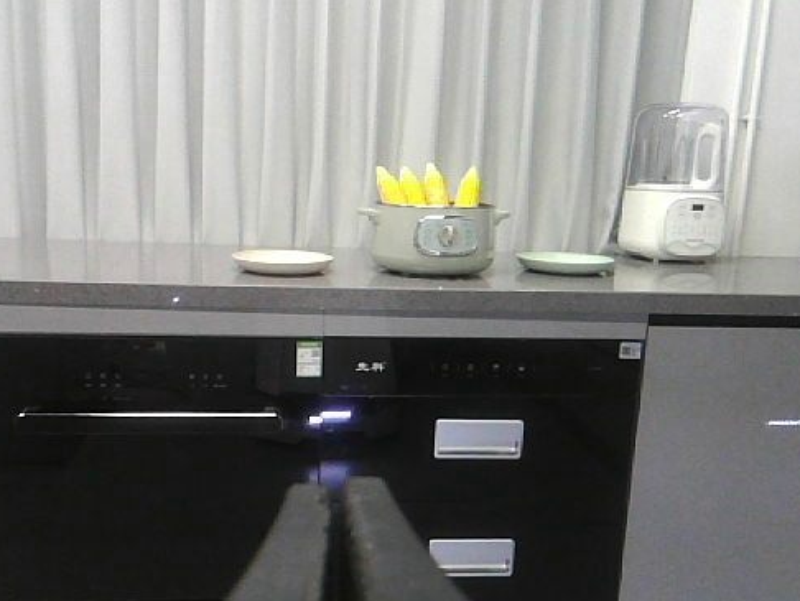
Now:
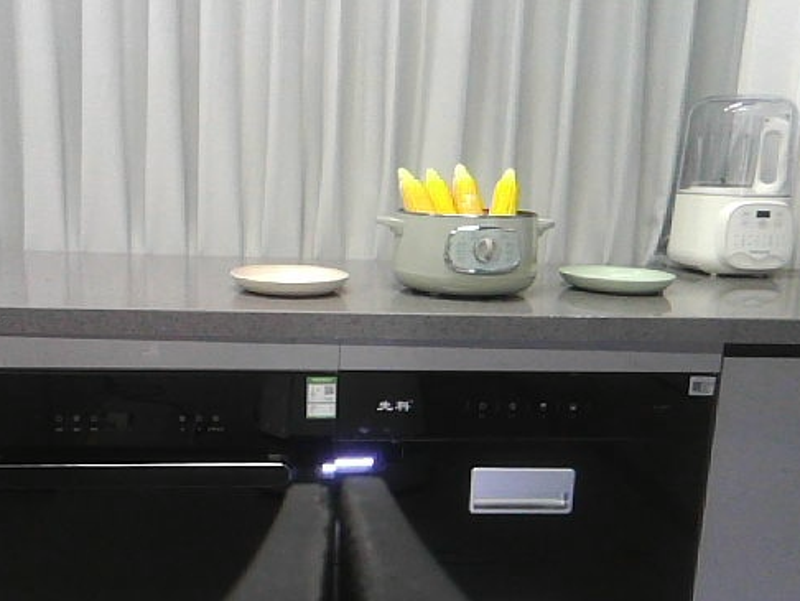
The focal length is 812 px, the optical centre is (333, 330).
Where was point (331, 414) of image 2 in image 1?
[317, 373]
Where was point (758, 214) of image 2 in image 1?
[693, 208]
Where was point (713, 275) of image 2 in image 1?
[655, 261]
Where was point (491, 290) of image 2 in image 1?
[454, 270]
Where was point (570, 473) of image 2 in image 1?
[519, 424]
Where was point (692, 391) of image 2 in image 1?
[622, 355]
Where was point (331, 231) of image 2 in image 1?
[320, 220]
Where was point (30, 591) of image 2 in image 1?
[63, 523]
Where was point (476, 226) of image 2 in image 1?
[442, 215]
